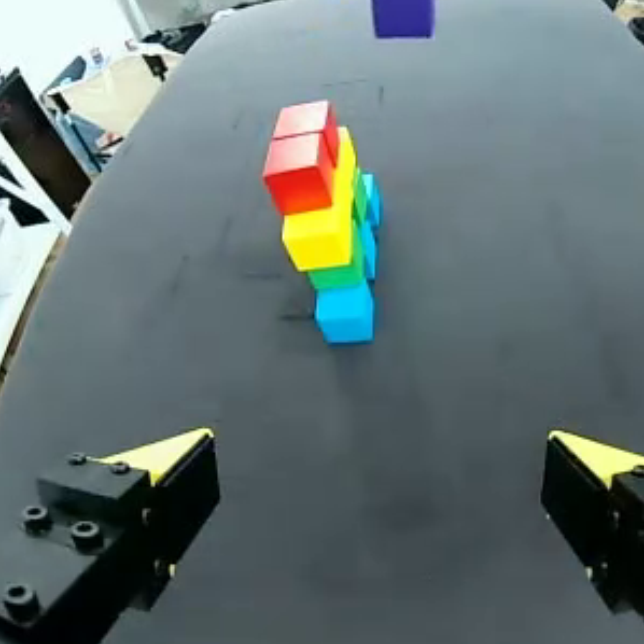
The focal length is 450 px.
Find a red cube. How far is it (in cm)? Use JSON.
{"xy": [298, 175], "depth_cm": 22.1}
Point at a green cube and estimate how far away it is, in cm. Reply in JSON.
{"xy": [345, 274], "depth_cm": 26.4}
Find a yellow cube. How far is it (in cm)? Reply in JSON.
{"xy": [317, 235], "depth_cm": 23.2}
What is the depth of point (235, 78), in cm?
54.8
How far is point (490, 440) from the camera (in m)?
0.24
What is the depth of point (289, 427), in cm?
26.3
